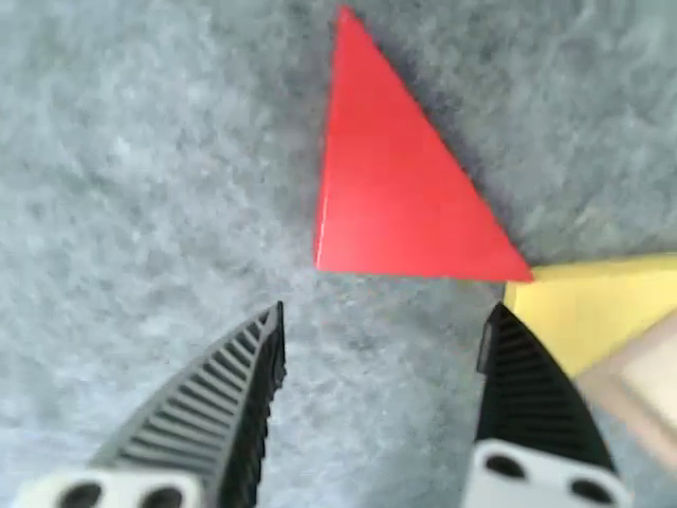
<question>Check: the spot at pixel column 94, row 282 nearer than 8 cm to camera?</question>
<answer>no</answer>
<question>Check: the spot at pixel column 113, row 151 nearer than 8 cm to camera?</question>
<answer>no</answer>
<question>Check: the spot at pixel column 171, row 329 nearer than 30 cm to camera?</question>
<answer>yes</answer>
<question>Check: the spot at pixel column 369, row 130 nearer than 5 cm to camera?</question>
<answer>no</answer>
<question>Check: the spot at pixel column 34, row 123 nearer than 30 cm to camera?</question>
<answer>yes</answer>
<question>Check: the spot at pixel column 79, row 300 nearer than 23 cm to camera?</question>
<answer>yes</answer>
